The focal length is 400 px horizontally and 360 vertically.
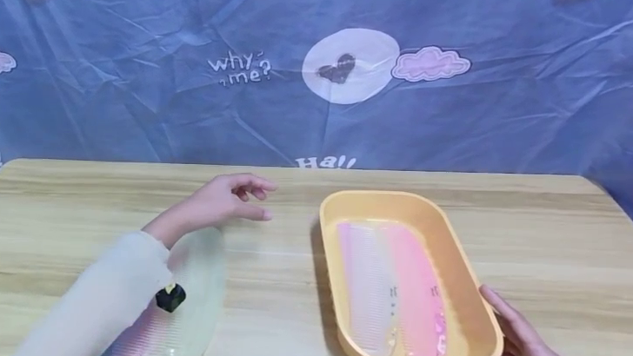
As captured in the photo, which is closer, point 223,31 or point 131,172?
point 223,31

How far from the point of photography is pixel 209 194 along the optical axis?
0.474 meters

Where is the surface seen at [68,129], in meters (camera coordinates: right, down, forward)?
(-0.402, -0.084, 0.588)

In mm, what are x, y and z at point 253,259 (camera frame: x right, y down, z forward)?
(-87, 126, 573)

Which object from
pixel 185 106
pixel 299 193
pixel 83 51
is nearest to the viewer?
pixel 83 51

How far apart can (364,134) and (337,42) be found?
18.9 centimetres

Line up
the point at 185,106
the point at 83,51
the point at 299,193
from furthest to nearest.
the point at 299,193 > the point at 185,106 > the point at 83,51

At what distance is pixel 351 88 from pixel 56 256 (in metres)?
0.499

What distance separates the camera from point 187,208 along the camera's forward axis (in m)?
0.458

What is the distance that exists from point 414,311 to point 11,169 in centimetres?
67.0

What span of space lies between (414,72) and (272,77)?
191 mm

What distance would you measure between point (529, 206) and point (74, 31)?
28.16 inches

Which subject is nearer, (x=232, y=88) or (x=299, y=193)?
(x=232, y=88)

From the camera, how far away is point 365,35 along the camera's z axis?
1.704ft

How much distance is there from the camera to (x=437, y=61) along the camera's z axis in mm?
571

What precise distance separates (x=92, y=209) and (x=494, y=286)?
22.57 inches

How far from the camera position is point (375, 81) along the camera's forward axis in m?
0.584

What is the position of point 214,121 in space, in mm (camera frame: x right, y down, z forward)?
(-158, -99, 616)

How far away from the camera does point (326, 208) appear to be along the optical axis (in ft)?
1.874

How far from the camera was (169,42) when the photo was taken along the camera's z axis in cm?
49.2

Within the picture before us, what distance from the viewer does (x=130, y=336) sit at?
460mm

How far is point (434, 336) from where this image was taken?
52.9 centimetres

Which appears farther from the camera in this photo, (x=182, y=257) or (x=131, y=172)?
(x=131, y=172)
